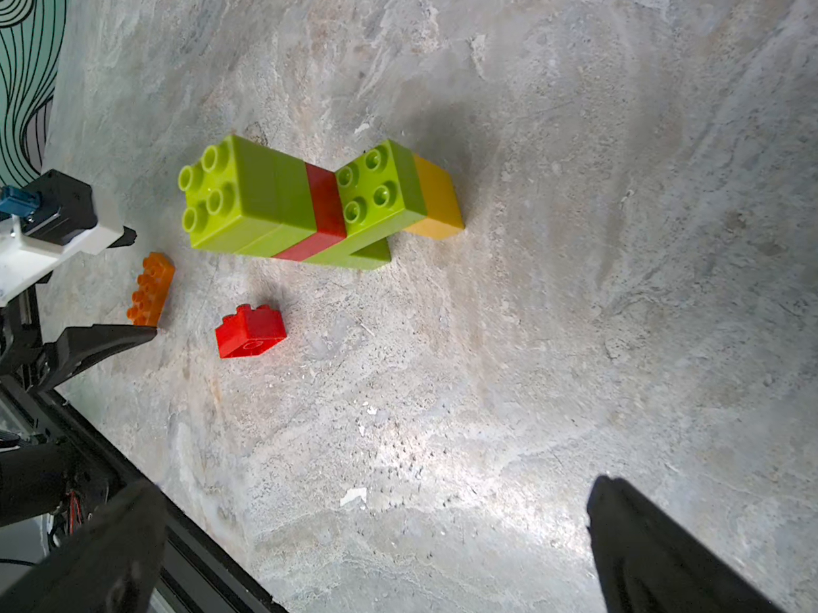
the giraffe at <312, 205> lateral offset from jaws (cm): left: 2.5
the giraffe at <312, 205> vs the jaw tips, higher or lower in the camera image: higher
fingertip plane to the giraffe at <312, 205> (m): 0.113
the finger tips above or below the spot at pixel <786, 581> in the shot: above
